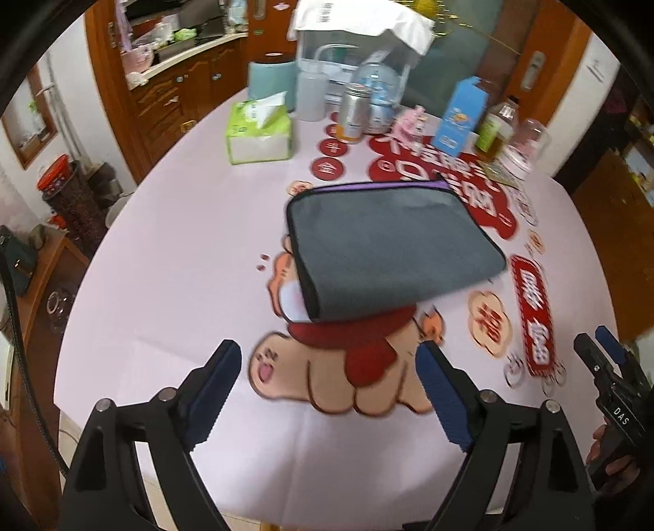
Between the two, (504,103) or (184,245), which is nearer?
(184,245)

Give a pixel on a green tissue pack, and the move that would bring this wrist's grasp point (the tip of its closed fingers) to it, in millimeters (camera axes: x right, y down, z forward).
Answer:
(260,133), offset (-98, -251, 195)

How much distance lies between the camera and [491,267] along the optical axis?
0.985ft

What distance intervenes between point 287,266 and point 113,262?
0.835ft

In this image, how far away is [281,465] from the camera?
18.8cm

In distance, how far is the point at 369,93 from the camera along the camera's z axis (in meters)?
0.337

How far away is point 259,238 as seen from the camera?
0.302m

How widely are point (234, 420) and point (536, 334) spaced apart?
0.428 metres

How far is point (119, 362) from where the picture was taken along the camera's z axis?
205 mm

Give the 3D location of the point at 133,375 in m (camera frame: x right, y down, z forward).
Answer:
(-0.213, 0.110, 0.202)

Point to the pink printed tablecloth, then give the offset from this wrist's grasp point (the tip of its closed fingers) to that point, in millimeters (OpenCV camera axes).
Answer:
(172,262), offset (-191, -53, 142)

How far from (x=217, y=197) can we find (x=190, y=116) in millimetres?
1447

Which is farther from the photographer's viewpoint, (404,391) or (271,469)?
(404,391)

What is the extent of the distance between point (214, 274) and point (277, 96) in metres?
0.316

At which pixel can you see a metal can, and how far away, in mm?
[354,114], 370 mm

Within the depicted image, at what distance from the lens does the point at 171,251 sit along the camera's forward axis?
0.916 feet

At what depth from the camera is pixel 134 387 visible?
0.646ft

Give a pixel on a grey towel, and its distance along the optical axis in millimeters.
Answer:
[388, 249], 300 millimeters

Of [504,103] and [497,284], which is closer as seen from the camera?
[497,284]

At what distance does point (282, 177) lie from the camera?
0.358 meters

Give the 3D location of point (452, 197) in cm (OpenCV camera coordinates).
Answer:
(21.3, -13.3, 36.9)
